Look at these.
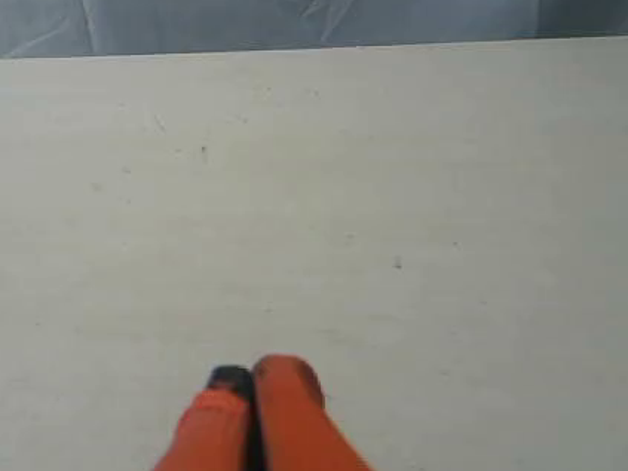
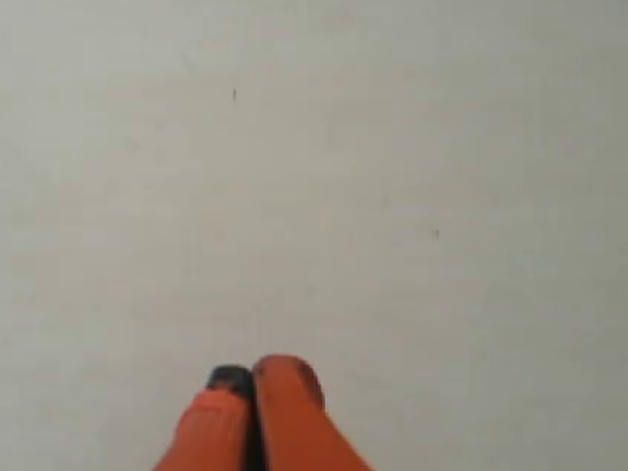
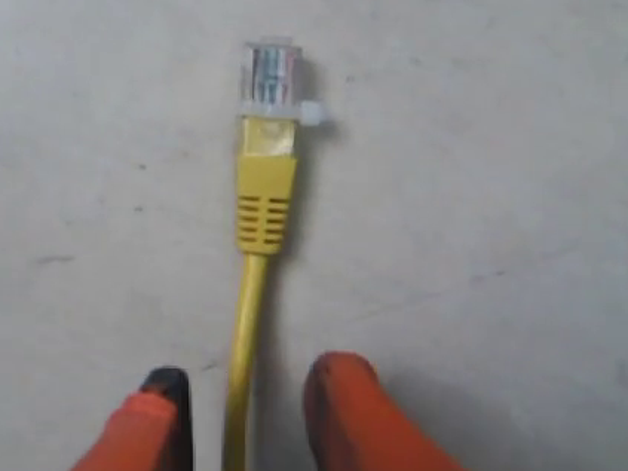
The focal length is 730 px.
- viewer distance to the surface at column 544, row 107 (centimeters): 14.9
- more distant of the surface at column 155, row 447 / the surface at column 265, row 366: surface at column 265, row 366
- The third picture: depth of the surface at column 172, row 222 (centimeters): 14.4
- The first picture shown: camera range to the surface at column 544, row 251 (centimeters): 42.0
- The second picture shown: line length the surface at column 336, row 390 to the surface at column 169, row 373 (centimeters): 8.6
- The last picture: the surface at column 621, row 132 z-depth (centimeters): 15.1
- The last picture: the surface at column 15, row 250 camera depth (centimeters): 14.2
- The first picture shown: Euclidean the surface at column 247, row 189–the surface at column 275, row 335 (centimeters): 13.5
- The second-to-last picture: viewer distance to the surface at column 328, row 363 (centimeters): 37.5
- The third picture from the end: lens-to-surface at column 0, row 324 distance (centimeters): 37.7
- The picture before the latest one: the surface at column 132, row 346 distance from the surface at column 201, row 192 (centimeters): 11.2
